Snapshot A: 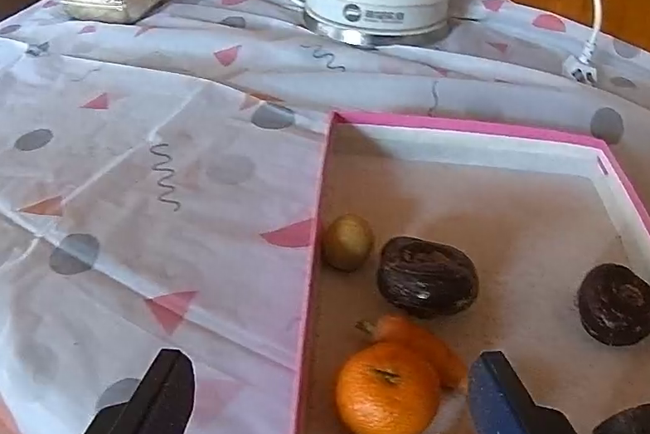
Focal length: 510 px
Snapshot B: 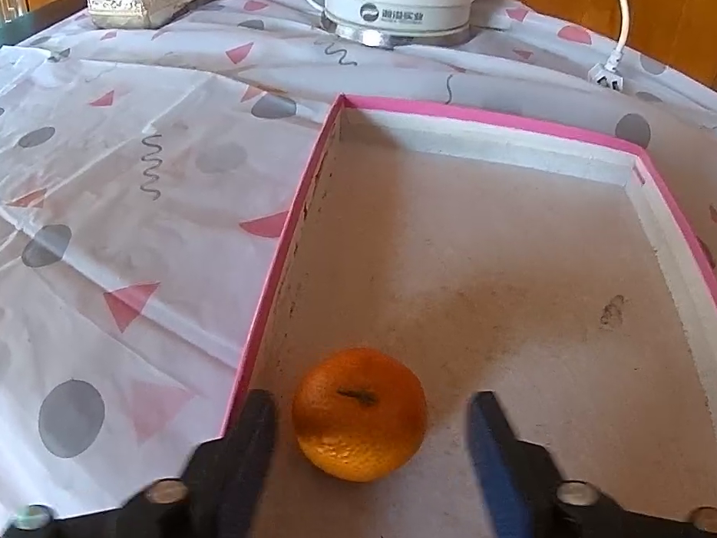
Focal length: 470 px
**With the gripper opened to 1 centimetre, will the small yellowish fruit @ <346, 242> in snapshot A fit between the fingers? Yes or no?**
no

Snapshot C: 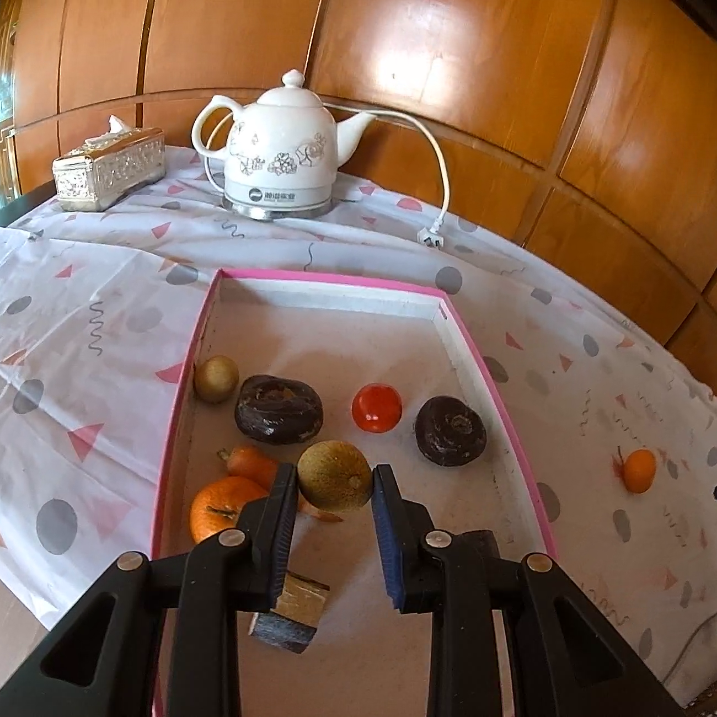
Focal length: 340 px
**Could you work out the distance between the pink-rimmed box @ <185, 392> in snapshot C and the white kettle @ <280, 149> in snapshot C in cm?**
~30.5 centimetres

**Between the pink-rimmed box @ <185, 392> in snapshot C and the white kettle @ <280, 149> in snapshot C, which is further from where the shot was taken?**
The white kettle is the more distant one.

